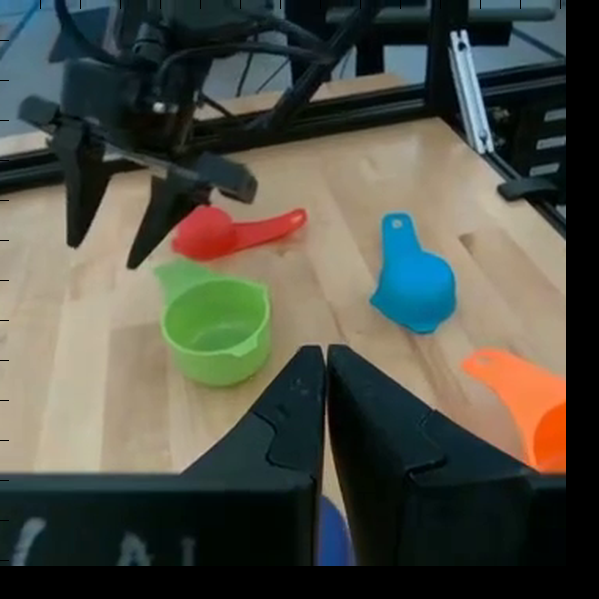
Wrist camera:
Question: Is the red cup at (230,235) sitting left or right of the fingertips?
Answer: left

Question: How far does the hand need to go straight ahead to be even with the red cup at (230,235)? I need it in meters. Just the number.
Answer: 0.390

